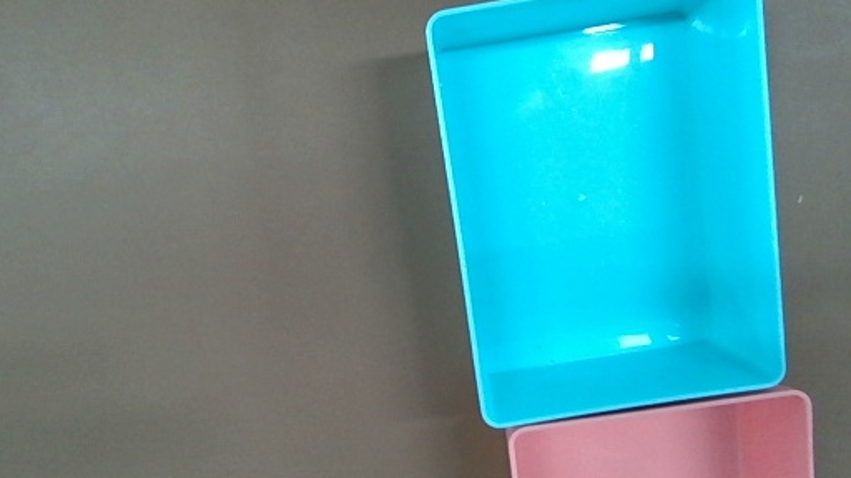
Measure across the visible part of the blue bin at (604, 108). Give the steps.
Physical span ≈ 25.2 cm
Opposite edges: (455, 218), (772, 173)
Span in pixels = √((772 - 455)² + (218 - 173)²) = 320 px
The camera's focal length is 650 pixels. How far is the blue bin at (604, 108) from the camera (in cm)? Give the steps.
Distance from the camera = focal length × physical span / span in pixels = 650 × 25.2 / 320 = 51.2 cm
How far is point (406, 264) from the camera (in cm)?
58.6
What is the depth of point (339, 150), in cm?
57.1
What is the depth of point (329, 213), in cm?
57.9
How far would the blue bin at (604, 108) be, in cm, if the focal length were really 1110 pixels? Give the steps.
Distance from the camera = focal length × physical span / span in pixels = 1110 × 25.2 / 320 = 87.4 cm
